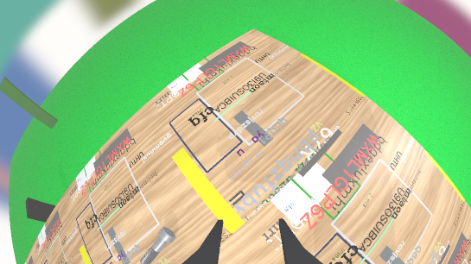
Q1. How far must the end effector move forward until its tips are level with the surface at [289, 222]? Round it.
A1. 3 cm

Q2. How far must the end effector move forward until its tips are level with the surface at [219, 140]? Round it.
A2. 10 cm

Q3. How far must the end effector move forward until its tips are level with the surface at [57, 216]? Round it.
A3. 3 cm

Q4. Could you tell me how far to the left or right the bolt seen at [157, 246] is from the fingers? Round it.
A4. left by 10 cm

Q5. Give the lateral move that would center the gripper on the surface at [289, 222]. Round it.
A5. right by 4 cm

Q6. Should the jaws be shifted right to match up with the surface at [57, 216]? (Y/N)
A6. N

